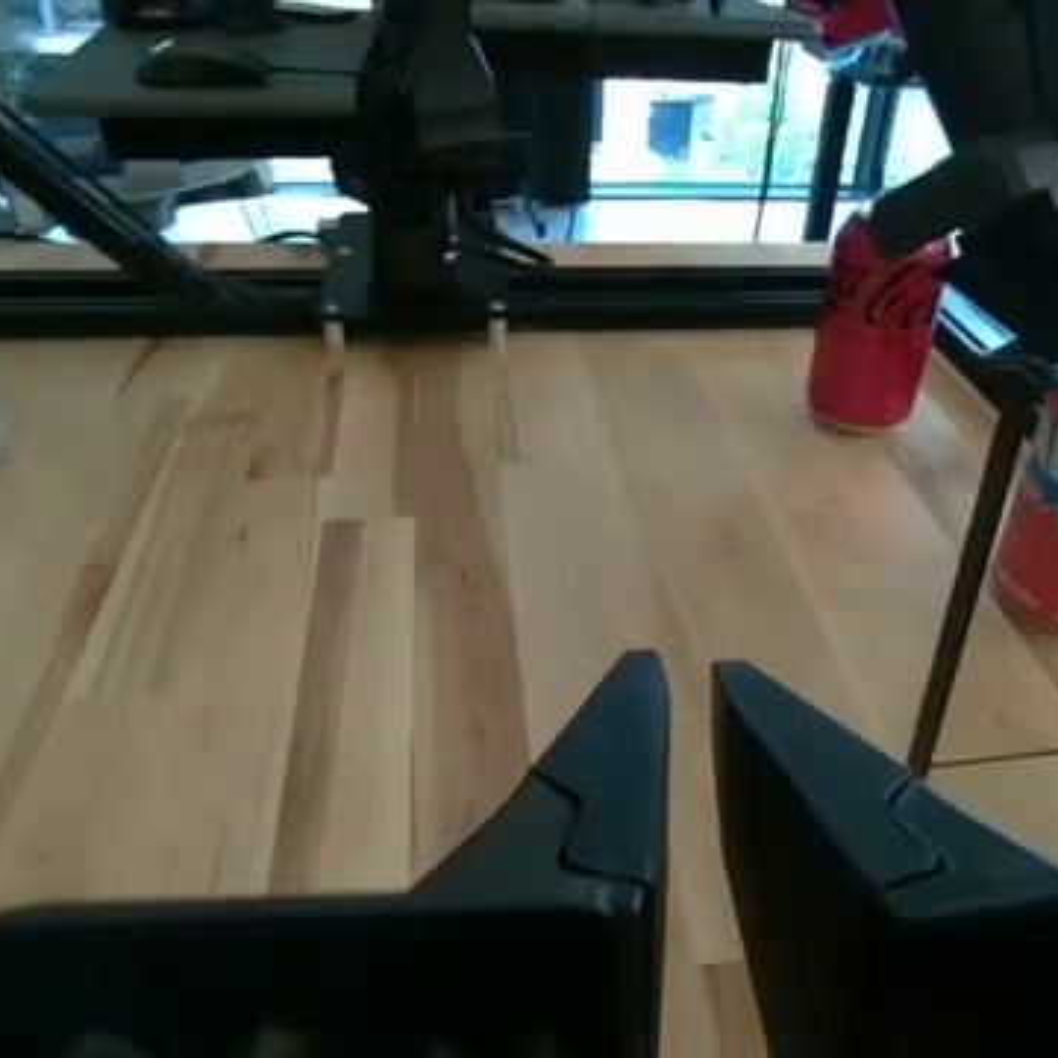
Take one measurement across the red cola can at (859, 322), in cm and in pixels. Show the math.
Actual size ~ 6.3 cm
Opposite edges: (821, 314), (930, 339)
Apparent size = sqrt((930 - 821)**2 + (339 - 314)**2) = 112 px
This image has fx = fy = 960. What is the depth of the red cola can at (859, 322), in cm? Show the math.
Distance from the camera = focal length * actual size / apparent size = 960 * 6.3 / 112 = 54.0 cm
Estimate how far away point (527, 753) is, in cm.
35.5
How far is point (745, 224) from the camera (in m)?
3.468
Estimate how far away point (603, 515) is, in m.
0.486
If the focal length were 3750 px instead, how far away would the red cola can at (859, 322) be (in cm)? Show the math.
Distance from the camera = focal length * actual size / apparent size = 3750 * 6.3 / 112 = 210.9 cm
